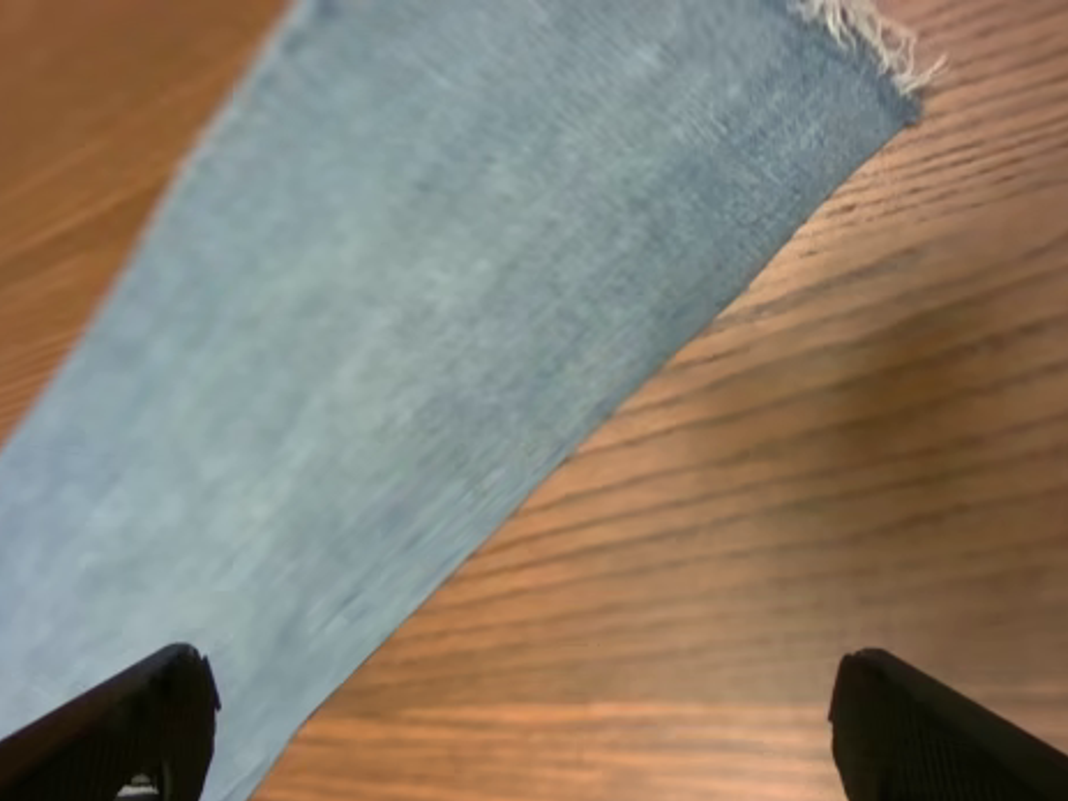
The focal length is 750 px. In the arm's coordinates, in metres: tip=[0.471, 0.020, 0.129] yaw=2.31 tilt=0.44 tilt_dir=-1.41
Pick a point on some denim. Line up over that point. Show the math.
Denim: at (494, 183)
Going straight down, the gripper lands at: (692, 448)
Error right in the image ≈ -0.063 m
Error up in the image ≈ 0.076 m
Image right, in the arm's axes = (cos(yaw), sin(yaw)) = (cos(2.31), sin(2.31)) = (-0.674, 0.739)
Image up, in the arm's axes = (-sin(yaw), cos(yaw)) = (-0.739, -0.674)
Move = error right * image right + error up * image up = -0.063 * (-0.674, 0.739) + 0.076 * (-0.739, -0.674) = (-0.014, -0.098) m
New position = tip + move = (0.471, 0.020) + (-0.014, -0.098) = (0.457, -0.078) m
Length of the move = sqrt((-0.014)^2 + (-0.098)^2) = 0.099 m
Lined up already (within 0.02 m)? 0.099 >= 0.02, so no
